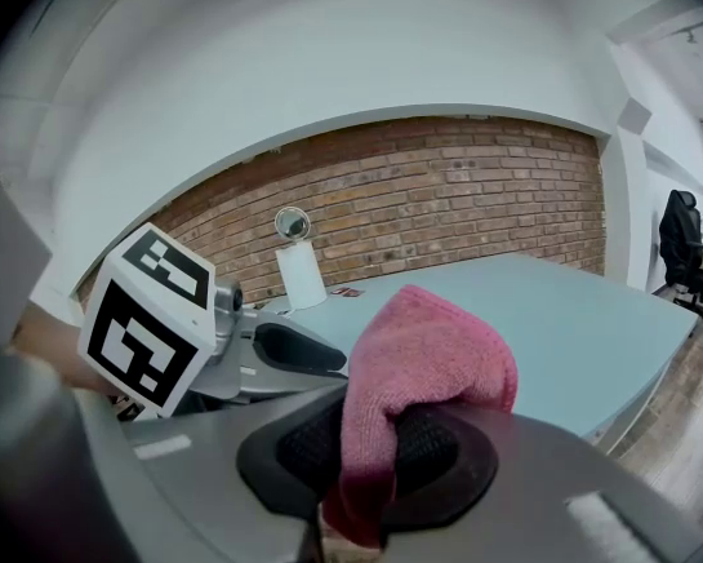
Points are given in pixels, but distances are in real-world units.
Between the spot at (256, 142) and the spot at (474, 265), the distance is 102 centimeters.
Comparing the spot at (268, 165) with the spot at (534, 403), the object at greater depth is the spot at (268, 165).
Looking through the camera, the spot at (514, 225) is about 73 centimeters away.
The spot at (474, 265) is at a depth of 70 centimeters.
A straight line from the spot at (514, 225) to the spot at (502, 199) would be 14 centimeters long.
